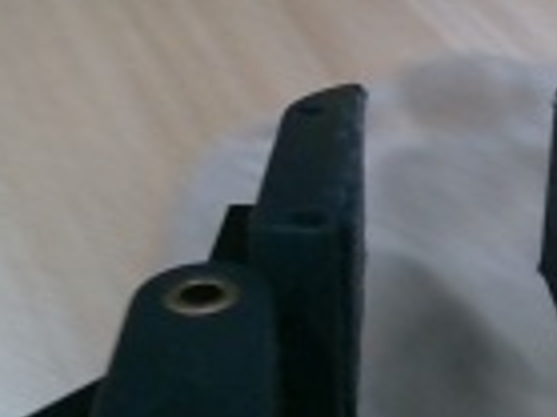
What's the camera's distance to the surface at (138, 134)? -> Approximately 16.1 cm.
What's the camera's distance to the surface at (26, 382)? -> Approximately 13.9 cm.
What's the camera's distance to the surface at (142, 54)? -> Approximately 17.0 cm.
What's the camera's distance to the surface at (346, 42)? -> Approximately 16.9 cm.
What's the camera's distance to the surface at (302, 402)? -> Approximately 7.9 cm.
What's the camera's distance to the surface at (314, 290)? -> Approximately 7.6 cm.
